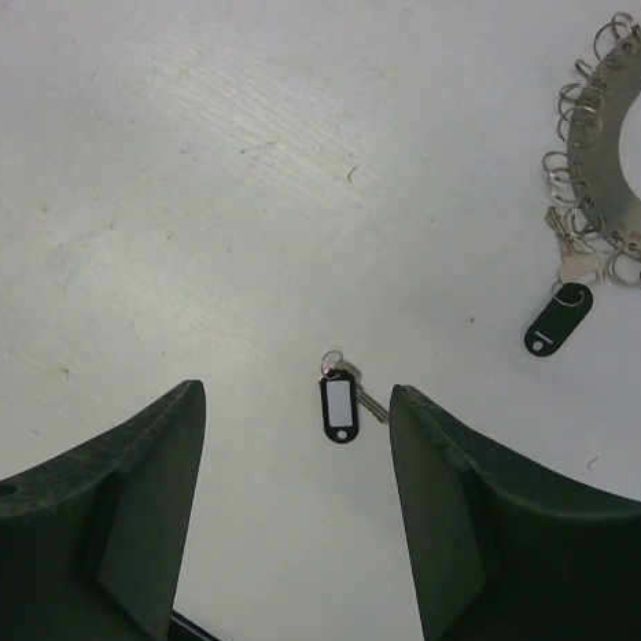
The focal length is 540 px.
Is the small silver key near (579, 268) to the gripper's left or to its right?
Hmm, right.

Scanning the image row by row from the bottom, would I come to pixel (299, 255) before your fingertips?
No.

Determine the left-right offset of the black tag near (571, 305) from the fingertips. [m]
It comes to 0.153 m right.

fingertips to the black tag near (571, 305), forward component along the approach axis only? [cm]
12.6 cm from the fingertips.

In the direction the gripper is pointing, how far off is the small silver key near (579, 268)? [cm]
Close to 14.4 cm.

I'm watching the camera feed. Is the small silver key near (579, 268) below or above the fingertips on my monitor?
In the picture, the small silver key near (579, 268) is above the fingertips.

